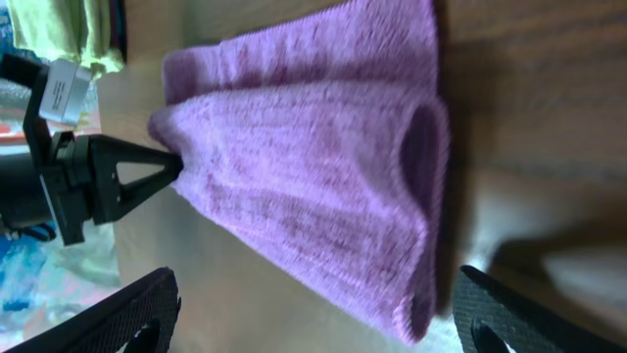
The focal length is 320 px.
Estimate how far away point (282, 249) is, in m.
0.164
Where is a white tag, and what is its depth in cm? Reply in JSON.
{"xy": [69, 76], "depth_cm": 22.5}
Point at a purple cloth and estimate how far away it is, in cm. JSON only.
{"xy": [301, 122], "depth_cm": 13.4}
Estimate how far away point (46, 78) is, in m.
0.219
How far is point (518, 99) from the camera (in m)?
0.085
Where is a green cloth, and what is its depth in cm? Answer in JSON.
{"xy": [62, 27], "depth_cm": 43.2}
